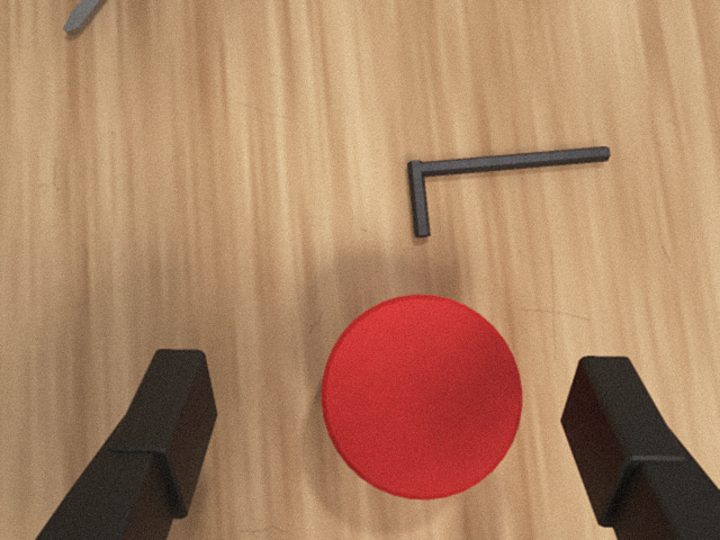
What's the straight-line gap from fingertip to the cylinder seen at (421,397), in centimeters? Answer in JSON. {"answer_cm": 2.0}
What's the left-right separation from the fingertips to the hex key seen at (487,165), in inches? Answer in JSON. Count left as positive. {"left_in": -1.2}
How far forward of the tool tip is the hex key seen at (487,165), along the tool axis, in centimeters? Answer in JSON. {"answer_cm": 7.6}
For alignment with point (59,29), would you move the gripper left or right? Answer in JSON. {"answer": "left"}
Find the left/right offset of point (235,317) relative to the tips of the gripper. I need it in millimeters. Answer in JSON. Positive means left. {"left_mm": 44}
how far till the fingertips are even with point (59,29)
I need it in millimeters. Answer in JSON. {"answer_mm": 108}
